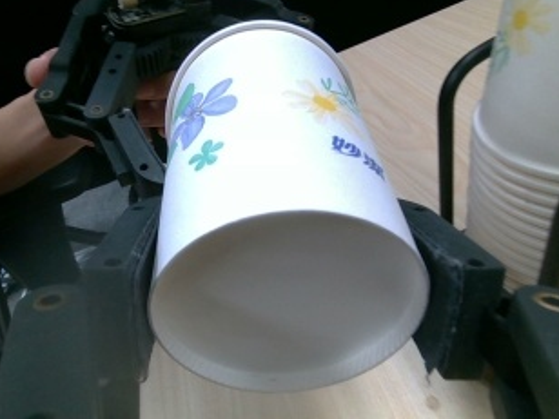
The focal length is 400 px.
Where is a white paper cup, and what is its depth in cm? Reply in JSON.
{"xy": [291, 283], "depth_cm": 6.5}
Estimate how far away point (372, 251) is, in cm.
6.1
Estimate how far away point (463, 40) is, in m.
0.419
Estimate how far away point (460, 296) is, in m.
0.066
